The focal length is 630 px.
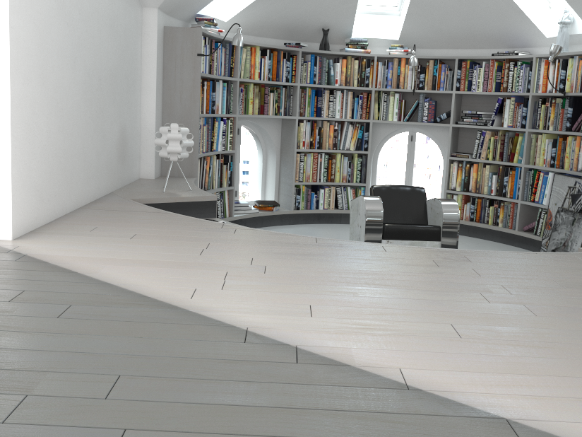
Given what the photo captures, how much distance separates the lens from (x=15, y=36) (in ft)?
9.50

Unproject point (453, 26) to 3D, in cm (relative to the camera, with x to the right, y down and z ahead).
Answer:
(186, -219, 710)

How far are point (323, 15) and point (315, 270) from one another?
5.04 m

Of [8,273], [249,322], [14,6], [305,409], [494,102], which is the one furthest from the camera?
[494,102]

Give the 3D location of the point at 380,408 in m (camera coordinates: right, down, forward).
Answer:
(0.21, 0.45, 1.51)

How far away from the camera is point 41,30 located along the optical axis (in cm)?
319

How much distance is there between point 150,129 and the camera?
216 inches

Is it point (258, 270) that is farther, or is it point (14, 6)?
point (14, 6)

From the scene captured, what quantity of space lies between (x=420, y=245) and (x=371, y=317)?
10.9 ft

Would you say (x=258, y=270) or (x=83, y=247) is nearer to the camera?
(x=258, y=270)

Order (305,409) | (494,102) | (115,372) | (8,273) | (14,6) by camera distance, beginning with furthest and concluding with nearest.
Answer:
(494,102)
(14,6)
(8,273)
(115,372)
(305,409)

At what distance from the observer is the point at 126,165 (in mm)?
5071

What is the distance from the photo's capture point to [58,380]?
1.56 meters

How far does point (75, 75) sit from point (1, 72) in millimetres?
898

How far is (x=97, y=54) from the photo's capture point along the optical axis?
414 centimetres

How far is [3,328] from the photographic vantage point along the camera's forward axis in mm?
1880

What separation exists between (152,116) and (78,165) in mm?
1680

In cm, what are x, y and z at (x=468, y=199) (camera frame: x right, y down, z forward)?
(212, -23, 748)

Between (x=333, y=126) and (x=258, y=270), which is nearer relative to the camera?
(x=258, y=270)

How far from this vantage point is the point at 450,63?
24.5 ft

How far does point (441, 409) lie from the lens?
1.52 meters

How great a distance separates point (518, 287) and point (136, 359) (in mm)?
1653

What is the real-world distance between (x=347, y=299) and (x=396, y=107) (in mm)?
5495
